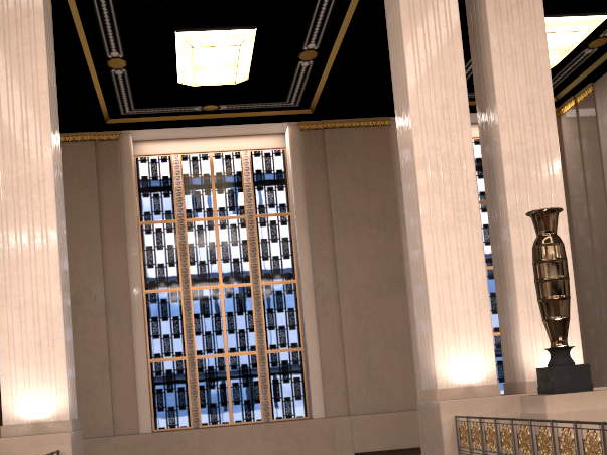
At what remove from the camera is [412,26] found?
35.0 feet

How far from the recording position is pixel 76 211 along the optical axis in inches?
648

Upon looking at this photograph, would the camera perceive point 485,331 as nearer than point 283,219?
Yes

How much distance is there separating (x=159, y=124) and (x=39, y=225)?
7.37 metres

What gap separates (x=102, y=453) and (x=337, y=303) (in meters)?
5.12

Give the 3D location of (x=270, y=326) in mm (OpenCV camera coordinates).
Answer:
(-637, 1931, 17146)

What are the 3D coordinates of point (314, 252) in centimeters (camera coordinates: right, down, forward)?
(20, 48, 1690)

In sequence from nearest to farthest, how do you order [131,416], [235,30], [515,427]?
[515,427], [235,30], [131,416]

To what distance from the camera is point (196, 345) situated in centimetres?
1689

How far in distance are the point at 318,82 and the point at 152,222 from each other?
14.0 ft

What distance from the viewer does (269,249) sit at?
17.4 meters

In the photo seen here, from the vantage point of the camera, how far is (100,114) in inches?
627

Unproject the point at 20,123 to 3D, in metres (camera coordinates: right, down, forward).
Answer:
(-3.12, -1.14, 9.89)

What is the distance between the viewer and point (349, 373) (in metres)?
16.5

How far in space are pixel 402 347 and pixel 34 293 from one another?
345 inches

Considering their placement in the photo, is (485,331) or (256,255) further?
(256,255)

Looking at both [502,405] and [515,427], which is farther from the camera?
[502,405]

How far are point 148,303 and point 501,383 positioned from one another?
7107 millimetres

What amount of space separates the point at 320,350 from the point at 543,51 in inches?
300

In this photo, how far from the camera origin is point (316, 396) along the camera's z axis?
16.4 m

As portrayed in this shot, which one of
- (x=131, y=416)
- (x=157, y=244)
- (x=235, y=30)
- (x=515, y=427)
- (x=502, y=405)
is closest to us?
(x=515, y=427)

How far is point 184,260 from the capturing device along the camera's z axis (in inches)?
676

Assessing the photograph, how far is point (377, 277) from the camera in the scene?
16.9 metres
